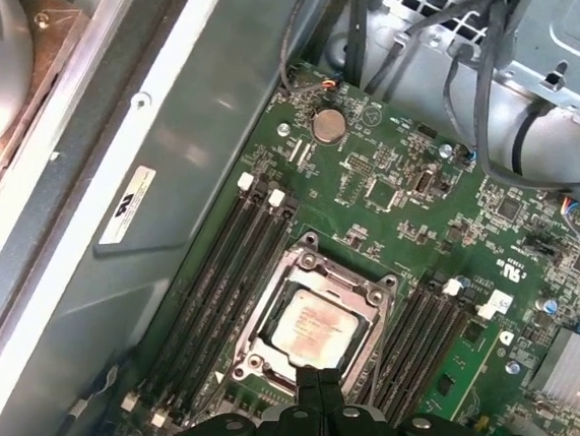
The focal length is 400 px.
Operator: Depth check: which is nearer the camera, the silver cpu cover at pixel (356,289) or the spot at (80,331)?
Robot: the spot at (80,331)
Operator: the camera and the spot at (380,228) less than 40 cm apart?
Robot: yep
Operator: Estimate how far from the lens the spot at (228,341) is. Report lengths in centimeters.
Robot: 24.8 cm
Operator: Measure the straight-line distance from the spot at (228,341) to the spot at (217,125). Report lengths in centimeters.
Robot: 13.3 cm
